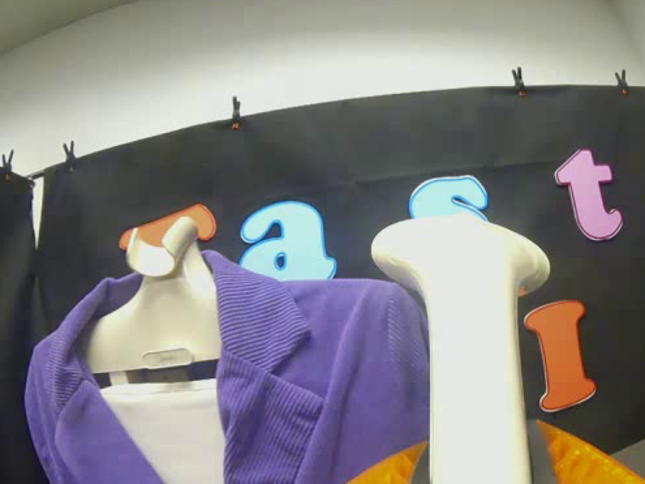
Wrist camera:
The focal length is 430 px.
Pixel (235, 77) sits 156.4 cm from the camera.
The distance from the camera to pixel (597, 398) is 82.0 cm.
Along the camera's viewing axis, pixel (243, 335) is 31.7 cm out.
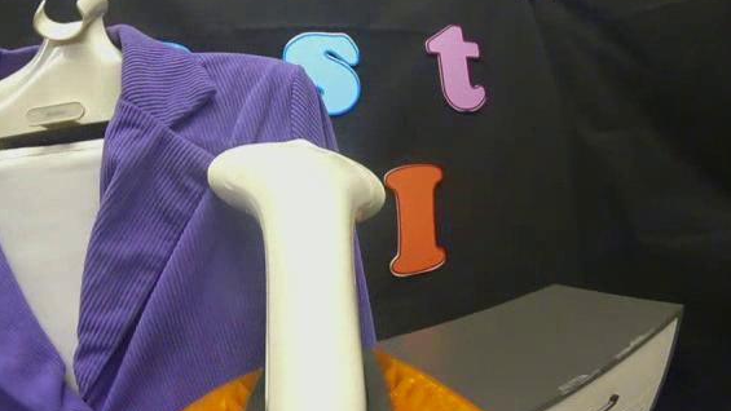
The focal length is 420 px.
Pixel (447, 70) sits 110.5 cm from the camera.
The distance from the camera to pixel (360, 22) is 102.8 cm.
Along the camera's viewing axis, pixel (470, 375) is 49.9 cm out.
